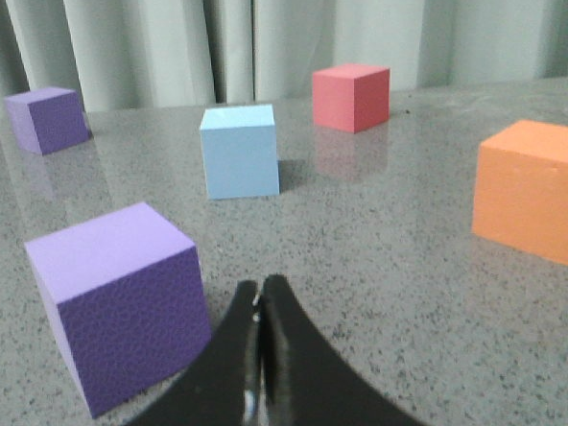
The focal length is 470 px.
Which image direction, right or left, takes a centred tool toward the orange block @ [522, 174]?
Right.
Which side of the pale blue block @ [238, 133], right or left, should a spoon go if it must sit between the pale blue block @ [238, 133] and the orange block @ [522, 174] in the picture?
Right.
